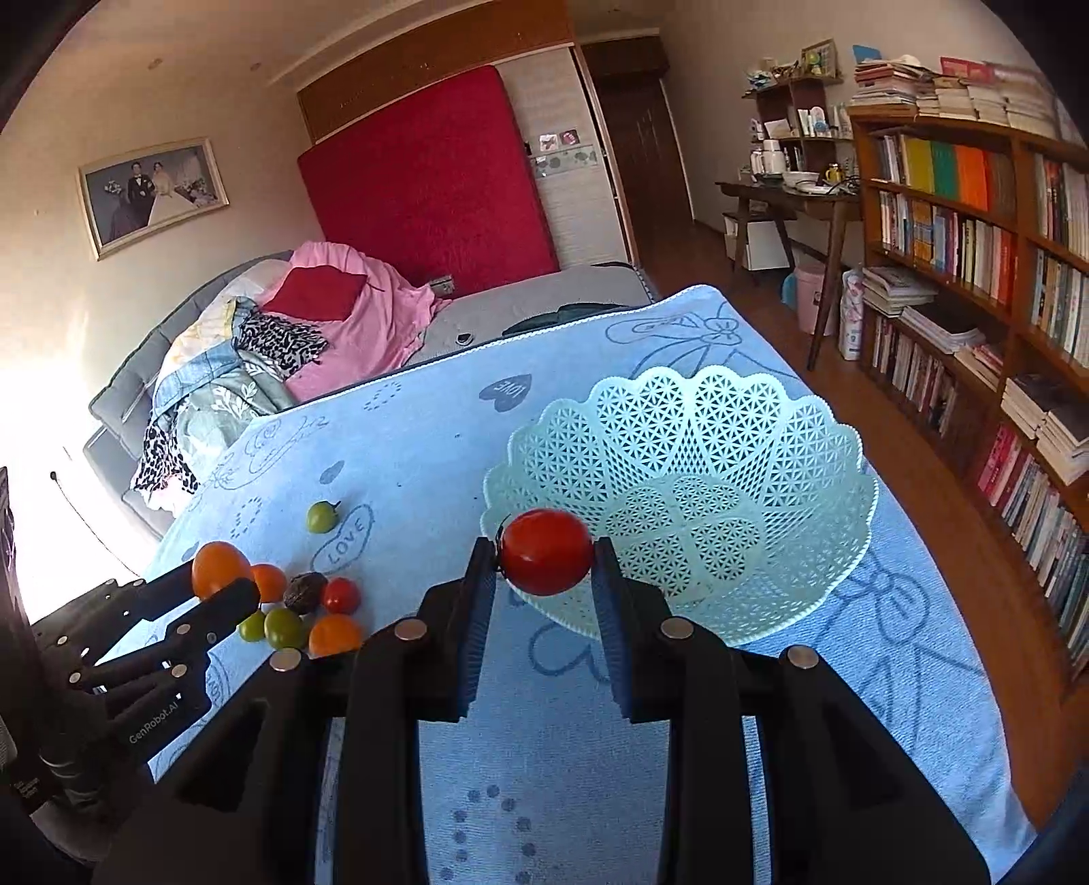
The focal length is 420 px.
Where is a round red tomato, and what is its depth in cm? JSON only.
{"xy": [546, 548], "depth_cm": 11.3}
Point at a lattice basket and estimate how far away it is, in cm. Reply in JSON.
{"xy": [732, 493], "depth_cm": 25.3}
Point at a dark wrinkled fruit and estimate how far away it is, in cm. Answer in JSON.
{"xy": [304, 591], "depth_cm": 25.8}
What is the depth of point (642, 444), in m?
0.296
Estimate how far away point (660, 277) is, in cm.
293.1
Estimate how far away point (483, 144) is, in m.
2.366
